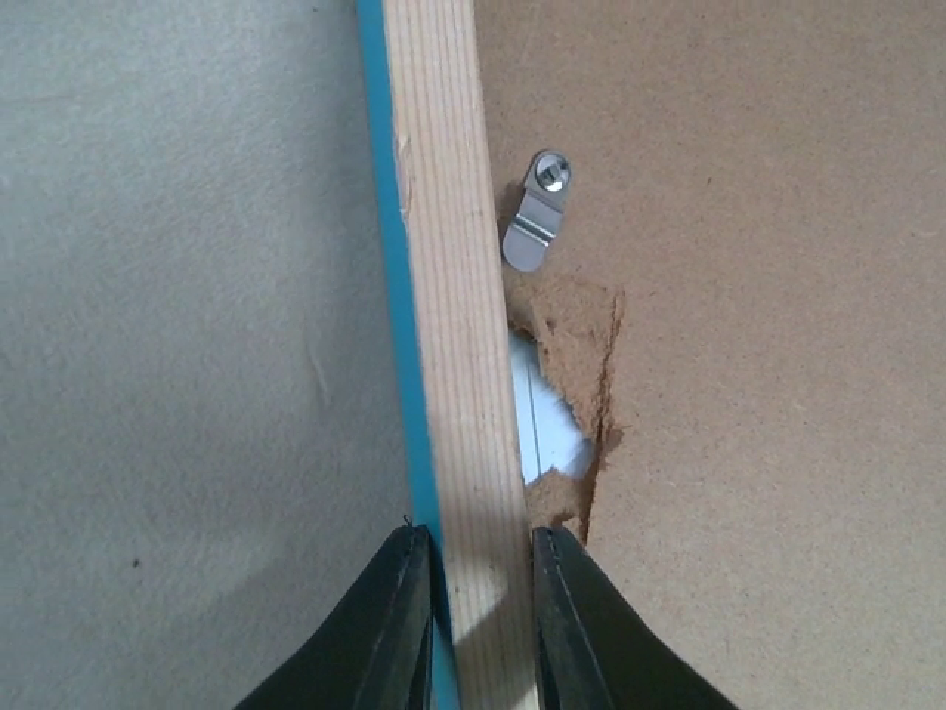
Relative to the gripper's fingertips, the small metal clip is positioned 0.9 centimeters to the right, 4.5 centimeters up and 3.9 centimeters forward.
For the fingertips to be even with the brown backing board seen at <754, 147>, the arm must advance 6.6 centimeters.
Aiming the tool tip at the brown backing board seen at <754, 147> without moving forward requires 6.1 centimeters to the right and 5.9 centimeters up.
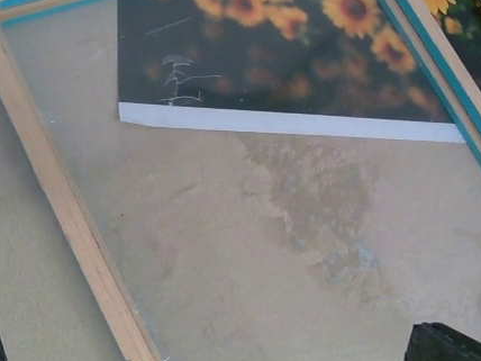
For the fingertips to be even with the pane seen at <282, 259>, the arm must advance 17.3 centimeters.
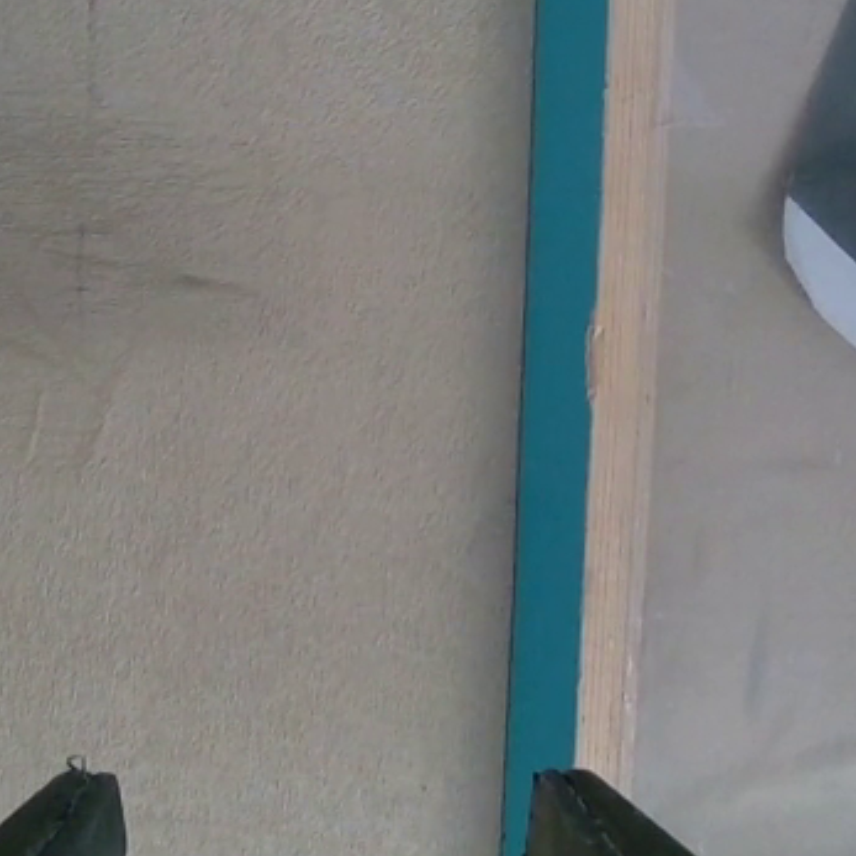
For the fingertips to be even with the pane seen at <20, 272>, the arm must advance 7.1 centimeters.
